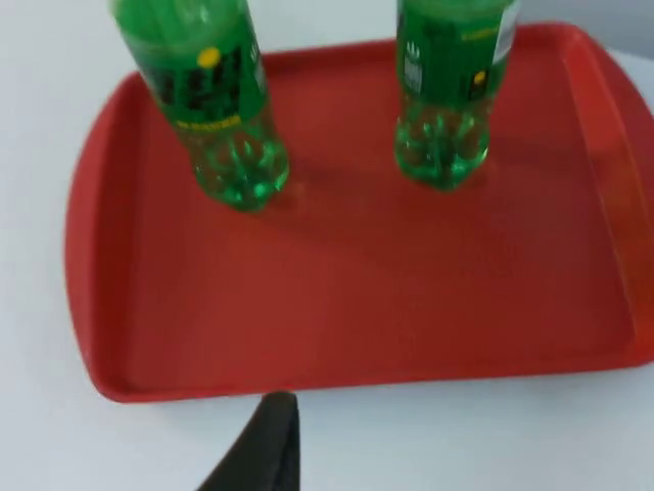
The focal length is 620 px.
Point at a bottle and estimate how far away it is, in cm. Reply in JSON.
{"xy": [194, 48], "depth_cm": 29.2}
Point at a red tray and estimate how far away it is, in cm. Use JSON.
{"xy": [371, 276], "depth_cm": 40.5}
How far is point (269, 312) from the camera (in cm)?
40.2
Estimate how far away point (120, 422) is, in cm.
38.8
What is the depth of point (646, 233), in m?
0.380
